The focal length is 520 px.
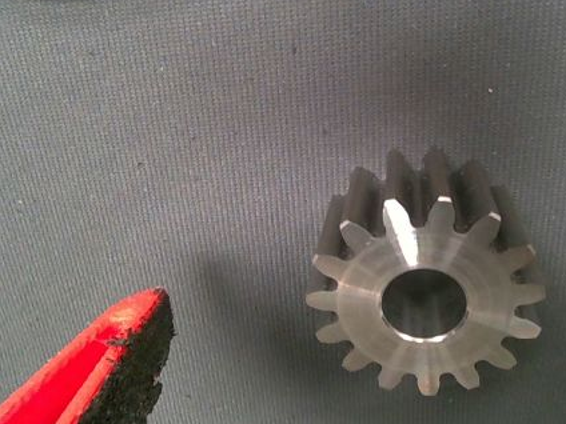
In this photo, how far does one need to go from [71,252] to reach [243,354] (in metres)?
0.048

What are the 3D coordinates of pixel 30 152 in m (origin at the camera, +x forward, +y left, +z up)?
(0.117, 0.055, 0.013)

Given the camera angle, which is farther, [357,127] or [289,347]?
[289,347]

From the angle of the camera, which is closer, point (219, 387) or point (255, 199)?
point (255, 199)

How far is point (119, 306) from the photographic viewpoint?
0.096 meters

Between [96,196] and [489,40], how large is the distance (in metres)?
0.089

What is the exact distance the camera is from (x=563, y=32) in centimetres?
8.5

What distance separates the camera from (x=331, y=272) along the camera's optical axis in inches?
3.44

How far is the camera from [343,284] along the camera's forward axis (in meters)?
0.088

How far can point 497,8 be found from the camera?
85 millimetres

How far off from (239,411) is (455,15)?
11.2 centimetres

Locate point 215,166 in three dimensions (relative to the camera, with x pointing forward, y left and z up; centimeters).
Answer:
(11.1, 1.4, 1.0)

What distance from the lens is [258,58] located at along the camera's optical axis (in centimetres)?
9.9

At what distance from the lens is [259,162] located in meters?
0.109

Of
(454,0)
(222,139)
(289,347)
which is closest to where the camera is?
(454,0)

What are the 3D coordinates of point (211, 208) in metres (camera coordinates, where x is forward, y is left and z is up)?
(0.116, 0.015, 0.001)

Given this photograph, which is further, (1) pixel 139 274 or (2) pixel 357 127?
(1) pixel 139 274

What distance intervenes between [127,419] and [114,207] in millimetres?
51

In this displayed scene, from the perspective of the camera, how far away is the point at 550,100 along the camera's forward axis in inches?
3.56

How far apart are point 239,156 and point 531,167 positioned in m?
0.059

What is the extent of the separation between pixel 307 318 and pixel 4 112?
80 millimetres

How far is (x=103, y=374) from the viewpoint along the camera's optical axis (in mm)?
78

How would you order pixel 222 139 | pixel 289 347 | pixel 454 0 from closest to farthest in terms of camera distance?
pixel 454 0
pixel 222 139
pixel 289 347
